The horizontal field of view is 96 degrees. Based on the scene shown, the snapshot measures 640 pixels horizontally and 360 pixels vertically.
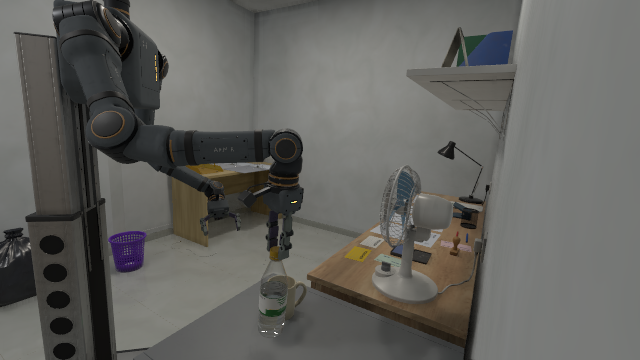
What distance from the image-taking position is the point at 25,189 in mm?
2028

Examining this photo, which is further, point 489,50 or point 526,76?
point 489,50

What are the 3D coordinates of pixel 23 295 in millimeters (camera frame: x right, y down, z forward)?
(-1939, 755, 1882)

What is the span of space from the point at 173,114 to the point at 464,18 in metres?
2.876

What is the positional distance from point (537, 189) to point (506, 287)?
0.100m

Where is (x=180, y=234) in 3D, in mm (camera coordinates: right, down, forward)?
(-1468, 574, 3029)

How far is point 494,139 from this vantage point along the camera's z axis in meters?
2.488

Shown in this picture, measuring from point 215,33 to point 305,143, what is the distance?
1579 millimetres

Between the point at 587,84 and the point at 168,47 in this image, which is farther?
the point at 168,47

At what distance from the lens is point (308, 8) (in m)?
3.253

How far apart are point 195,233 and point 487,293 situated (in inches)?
114.44

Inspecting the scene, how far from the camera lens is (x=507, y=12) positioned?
2331 mm

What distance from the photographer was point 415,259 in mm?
1149

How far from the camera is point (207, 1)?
3080 millimetres

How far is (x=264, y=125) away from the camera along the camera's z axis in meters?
3.803

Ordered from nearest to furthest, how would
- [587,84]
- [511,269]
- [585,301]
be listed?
[585,301] → [587,84] → [511,269]

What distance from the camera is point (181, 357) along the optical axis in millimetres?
639

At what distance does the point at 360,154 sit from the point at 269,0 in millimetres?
2027

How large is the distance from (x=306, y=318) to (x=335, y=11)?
10.439 feet

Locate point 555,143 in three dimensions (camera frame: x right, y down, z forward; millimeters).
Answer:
(103, -16, 126)

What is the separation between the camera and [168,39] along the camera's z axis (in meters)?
2.788

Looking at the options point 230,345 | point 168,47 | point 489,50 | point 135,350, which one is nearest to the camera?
point 230,345

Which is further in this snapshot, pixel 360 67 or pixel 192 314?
pixel 360 67
